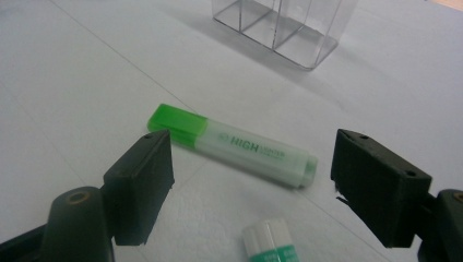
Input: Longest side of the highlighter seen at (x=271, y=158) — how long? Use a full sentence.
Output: The estimate for the length of the highlighter seen at (x=271, y=158) is 4.7 in.
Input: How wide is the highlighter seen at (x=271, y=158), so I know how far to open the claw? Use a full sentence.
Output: The highlighter seen at (x=271, y=158) is roughly 1.0 in across.
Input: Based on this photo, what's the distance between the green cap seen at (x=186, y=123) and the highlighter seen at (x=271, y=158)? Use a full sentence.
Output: Taking depth into account, the green cap seen at (x=186, y=123) and the highlighter seen at (x=271, y=158) are 2.5 in apart.
